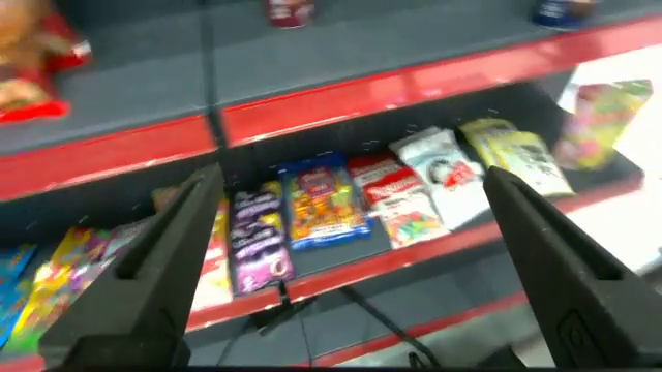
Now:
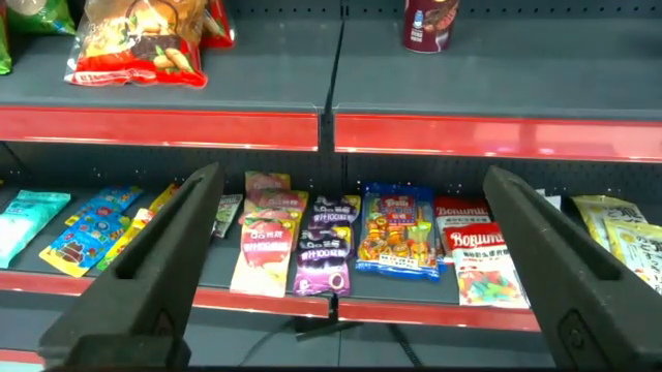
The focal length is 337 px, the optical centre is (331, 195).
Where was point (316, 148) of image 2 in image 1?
[218, 147]
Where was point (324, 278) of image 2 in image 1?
[266, 268]
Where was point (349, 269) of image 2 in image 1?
[287, 252]
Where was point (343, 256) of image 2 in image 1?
[278, 242]
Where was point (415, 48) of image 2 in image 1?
[282, 24]
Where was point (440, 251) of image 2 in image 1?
[364, 208]
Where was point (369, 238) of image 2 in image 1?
[298, 216]
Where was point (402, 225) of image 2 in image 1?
[325, 195]
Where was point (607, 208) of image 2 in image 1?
[486, 128]
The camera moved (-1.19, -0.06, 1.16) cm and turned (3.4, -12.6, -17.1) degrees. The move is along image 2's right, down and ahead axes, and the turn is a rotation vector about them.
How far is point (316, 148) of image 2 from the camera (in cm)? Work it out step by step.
In image 1: (218, 147)
Lens distortion: small
Without the rotation = (218, 147) rotated by (-3.4, 12.6, 17.1) degrees = (310, 150)
Parallax in x = 310 - 316 = -6 px, too small to triangulate
Depth ~ 36.2 cm
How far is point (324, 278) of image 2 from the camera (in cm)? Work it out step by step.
In image 1: (266, 268)
Lens distortion: small
Without the rotation = (266, 268) rotated by (-3.4, 12.6, 17.1) degrees = (318, 276)
Parallax in x = 318 - 324 = -6 px, too small to triangulate
Depth ~ 64.3 cm
